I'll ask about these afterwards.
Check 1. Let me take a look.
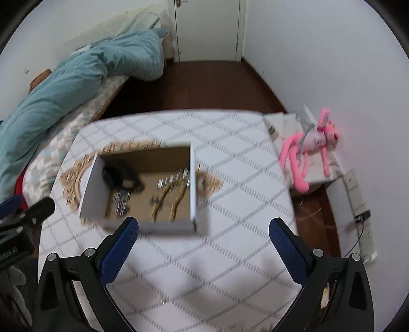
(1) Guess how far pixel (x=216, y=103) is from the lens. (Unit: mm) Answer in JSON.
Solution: {"value_mm": 1161}
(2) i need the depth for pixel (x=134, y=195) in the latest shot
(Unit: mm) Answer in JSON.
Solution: {"value_mm": 270}
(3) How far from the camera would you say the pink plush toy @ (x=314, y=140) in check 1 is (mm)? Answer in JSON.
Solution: {"value_mm": 579}
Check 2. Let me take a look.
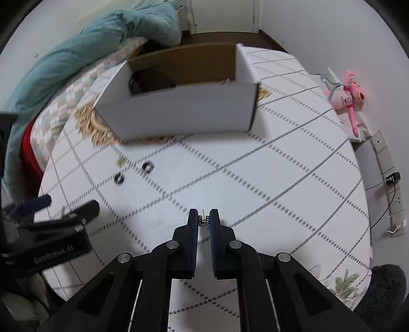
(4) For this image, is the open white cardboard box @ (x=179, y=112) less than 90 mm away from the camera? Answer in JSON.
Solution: {"value": false}
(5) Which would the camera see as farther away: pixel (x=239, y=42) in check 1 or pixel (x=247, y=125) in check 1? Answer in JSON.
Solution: {"value": "pixel (x=239, y=42) in check 1"}
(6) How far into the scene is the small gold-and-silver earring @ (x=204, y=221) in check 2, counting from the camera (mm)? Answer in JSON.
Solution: {"value_mm": 140}
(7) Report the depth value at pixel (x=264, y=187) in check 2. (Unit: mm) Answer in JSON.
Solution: {"value_mm": 152}
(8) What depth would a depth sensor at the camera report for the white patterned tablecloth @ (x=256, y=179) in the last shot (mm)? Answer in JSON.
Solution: {"value_mm": 156}
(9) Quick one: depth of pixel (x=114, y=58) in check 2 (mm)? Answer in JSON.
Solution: {"value_mm": 413}
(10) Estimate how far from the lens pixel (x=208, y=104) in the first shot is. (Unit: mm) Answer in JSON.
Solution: {"value_mm": 1153}
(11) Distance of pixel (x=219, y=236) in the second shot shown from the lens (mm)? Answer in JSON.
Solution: {"value_mm": 83}
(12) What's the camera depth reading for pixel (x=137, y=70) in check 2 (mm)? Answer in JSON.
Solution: {"value_mm": 193}
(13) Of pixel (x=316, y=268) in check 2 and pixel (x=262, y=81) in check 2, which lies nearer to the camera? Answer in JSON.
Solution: {"value": "pixel (x=316, y=268) in check 2"}
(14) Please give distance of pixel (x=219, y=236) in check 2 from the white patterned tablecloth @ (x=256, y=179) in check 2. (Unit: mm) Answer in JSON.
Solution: {"value_mm": 91}
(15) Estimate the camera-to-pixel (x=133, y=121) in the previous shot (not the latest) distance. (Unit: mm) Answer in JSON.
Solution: {"value_mm": 385}
